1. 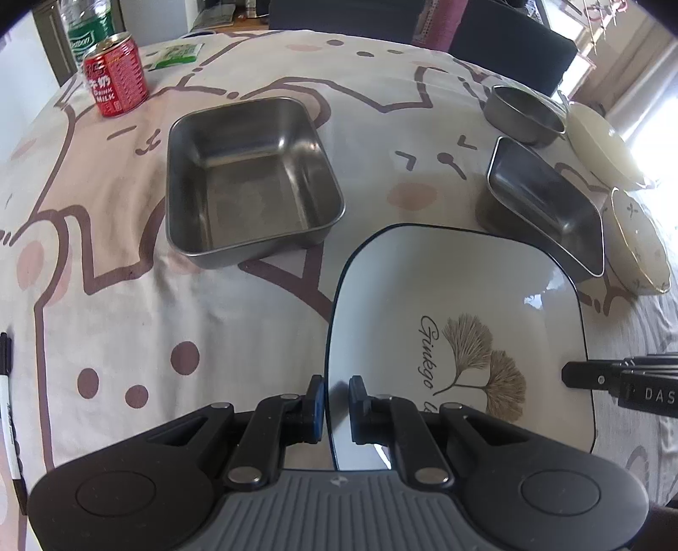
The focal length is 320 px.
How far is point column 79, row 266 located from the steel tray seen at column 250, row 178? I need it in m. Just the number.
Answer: 0.161
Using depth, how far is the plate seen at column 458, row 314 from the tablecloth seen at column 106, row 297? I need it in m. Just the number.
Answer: 0.248
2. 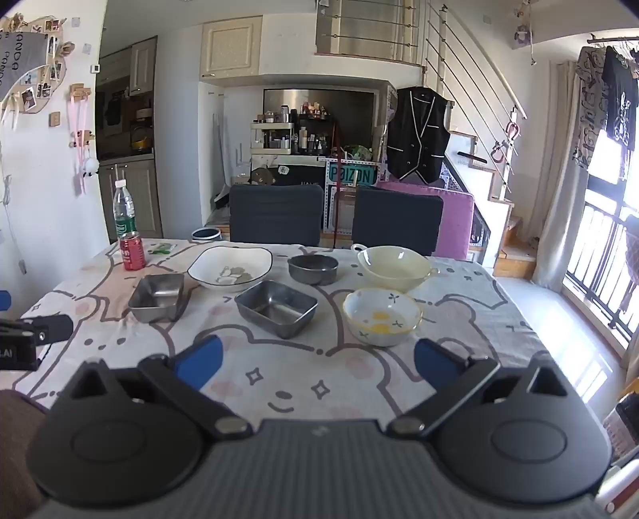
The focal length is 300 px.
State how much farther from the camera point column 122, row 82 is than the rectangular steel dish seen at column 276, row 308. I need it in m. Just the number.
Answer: 1.409
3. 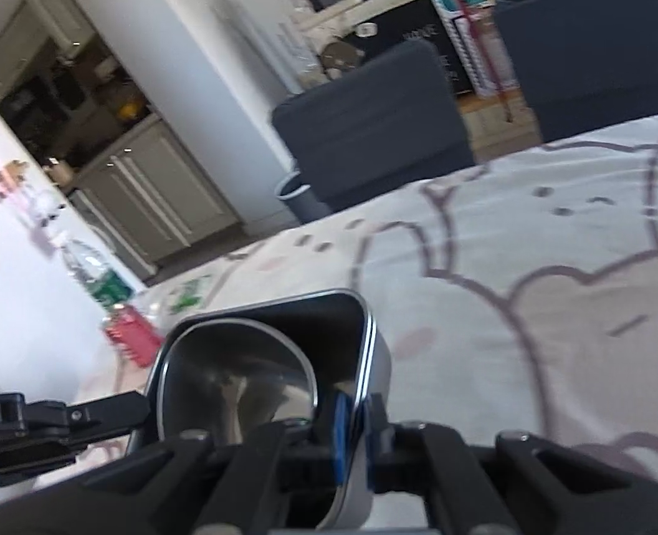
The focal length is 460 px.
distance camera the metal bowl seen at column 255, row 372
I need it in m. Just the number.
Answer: 0.198
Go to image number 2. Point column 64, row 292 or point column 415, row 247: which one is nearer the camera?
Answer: point column 64, row 292
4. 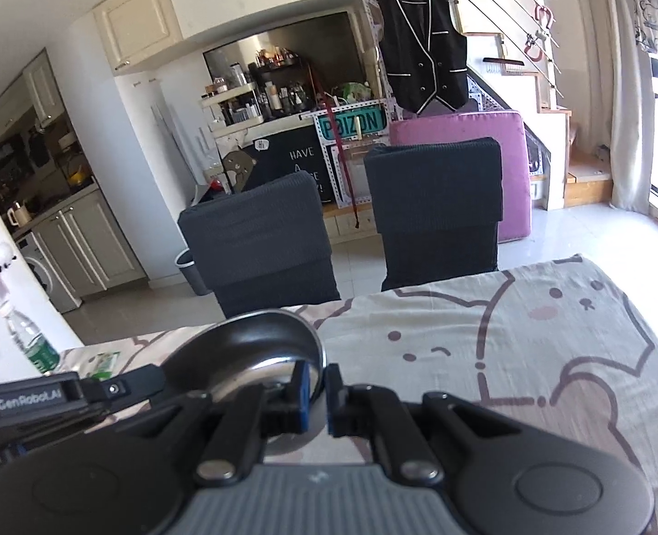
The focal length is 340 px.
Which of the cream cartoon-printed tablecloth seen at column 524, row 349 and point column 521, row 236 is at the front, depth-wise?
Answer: cream cartoon-printed tablecloth seen at column 524, row 349
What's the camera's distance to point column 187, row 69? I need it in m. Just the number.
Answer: 1.948
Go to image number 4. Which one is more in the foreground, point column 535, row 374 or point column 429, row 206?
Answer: point column 535, row 374
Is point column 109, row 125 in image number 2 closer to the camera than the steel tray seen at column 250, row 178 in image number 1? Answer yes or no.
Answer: no
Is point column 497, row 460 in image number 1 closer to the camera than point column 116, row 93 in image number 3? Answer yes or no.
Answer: yes
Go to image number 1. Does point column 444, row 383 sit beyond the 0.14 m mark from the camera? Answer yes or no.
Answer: yes
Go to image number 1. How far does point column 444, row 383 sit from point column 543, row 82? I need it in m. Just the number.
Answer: 1.120
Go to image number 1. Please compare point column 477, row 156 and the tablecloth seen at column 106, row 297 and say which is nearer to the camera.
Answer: tablecloth seen at column 106, row 297
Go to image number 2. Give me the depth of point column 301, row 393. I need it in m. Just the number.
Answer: 0.414
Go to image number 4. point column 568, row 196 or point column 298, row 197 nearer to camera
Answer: point column 298, row 197
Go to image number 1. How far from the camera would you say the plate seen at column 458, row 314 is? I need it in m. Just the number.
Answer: 0.196
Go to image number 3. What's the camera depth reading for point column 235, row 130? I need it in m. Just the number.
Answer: 2.286
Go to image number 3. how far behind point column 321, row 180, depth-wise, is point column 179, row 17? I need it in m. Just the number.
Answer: 0.820
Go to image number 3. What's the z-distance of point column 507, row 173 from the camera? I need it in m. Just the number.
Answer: 0.546
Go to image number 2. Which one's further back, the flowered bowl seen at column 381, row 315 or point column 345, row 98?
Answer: point column 345, row 98
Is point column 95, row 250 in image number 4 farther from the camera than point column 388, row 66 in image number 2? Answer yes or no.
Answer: yes
